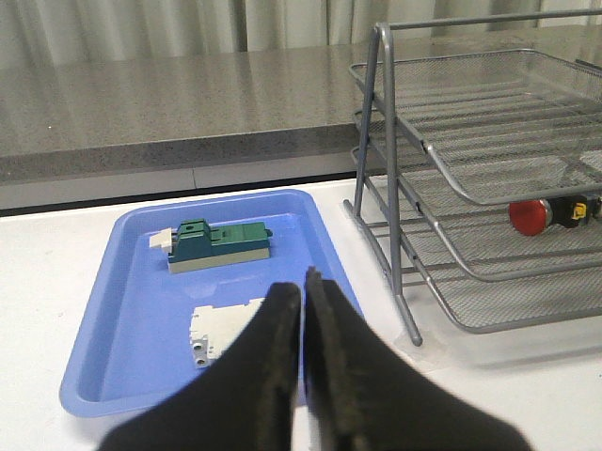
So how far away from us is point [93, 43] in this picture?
Somewhere near 46.8 inches.
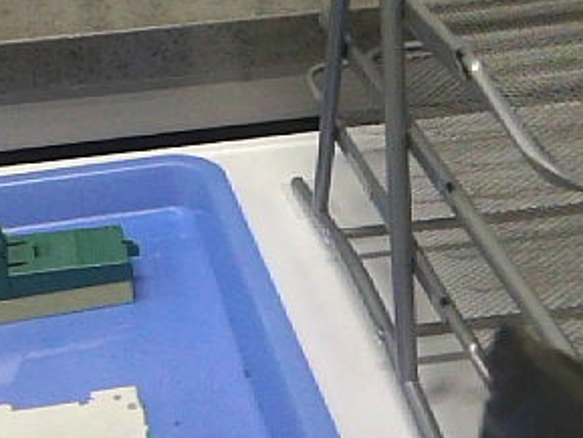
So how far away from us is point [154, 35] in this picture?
Somewhere near 26.6 inches.
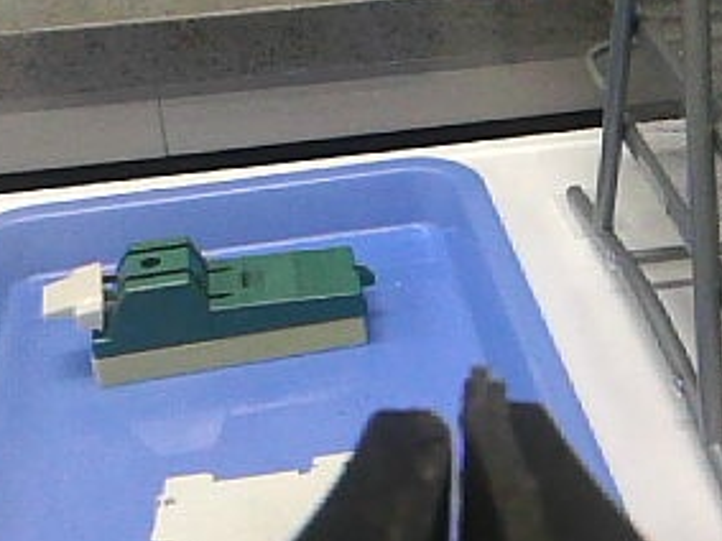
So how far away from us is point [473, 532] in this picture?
Somewhere near 4.2 inches.
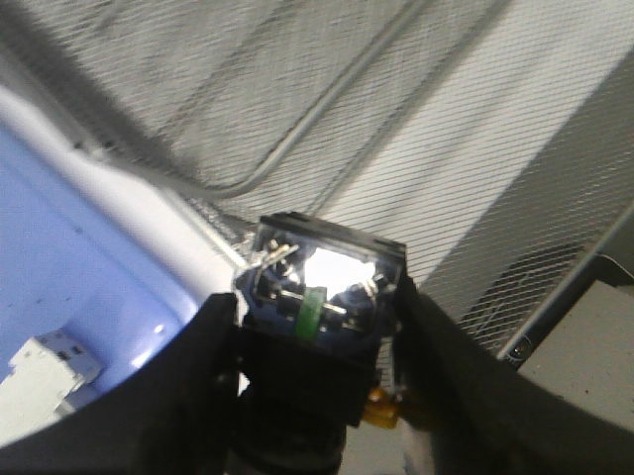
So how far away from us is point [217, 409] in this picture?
Somewhere near 3.7 inches.
